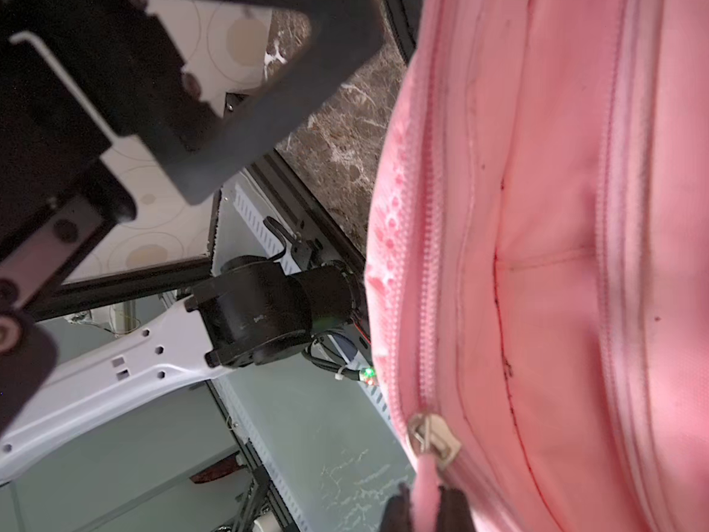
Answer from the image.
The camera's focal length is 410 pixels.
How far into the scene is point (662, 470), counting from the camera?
Around 10.9 centimetres.

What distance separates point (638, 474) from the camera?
Around 11.3 centimetres.

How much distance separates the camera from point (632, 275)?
Around 10.1 centimetres.

